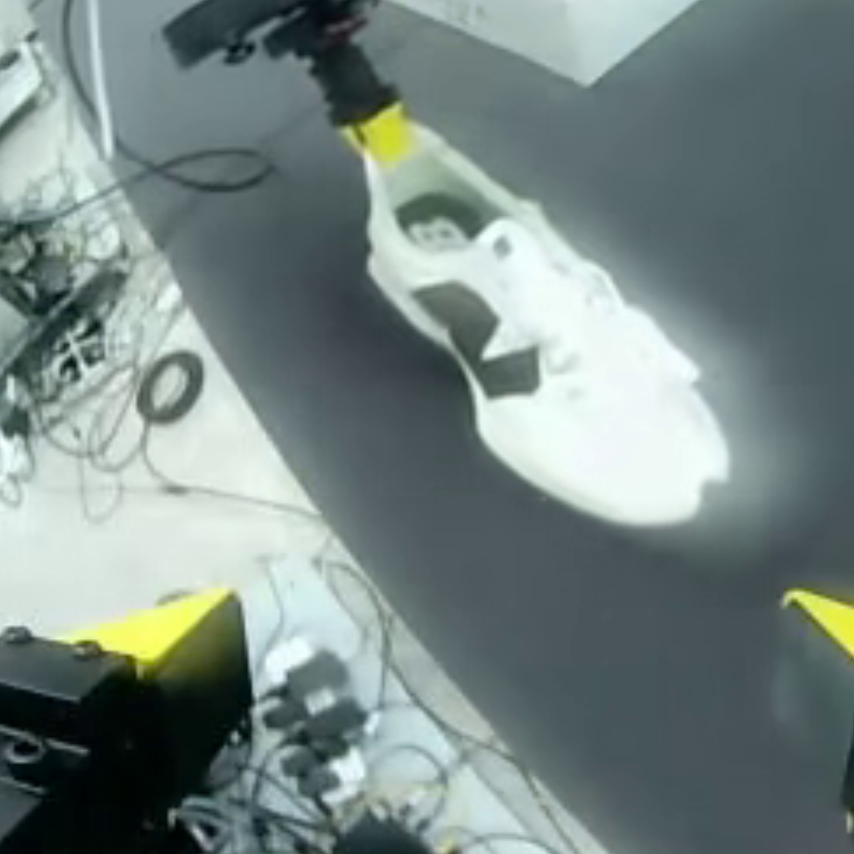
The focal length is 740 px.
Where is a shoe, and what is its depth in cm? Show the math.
Position in the image: (582, 390)
Edge pixels: (473, 398), (597, 270)
Size in the image = sqrt((597 - 473)^2 + (398 - 270)^2) = 178 px
Actual size ≈ 10.2 cm
Depth = focal length * actual size / size in the image = 740 * 10.2 / 178 = 42.4 cm
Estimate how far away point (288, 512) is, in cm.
138.3
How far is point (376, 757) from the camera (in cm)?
99.1
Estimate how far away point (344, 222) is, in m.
0.633
